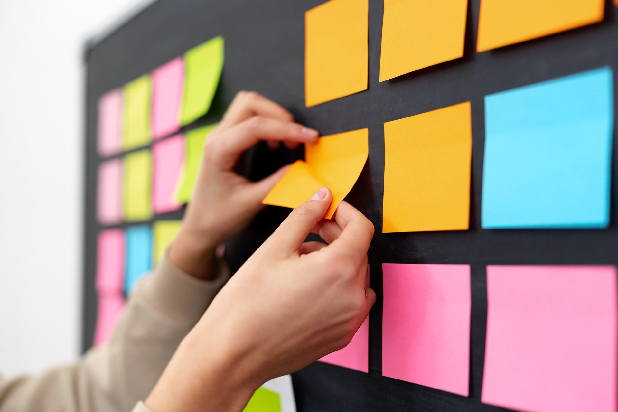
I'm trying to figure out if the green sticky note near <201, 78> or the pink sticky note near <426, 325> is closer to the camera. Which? the pink sticky note
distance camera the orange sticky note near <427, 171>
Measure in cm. 33.3 centimeters
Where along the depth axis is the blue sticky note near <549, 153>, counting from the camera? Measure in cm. 28.7 centimeters
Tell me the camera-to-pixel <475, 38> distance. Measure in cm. 31.9 centimeters
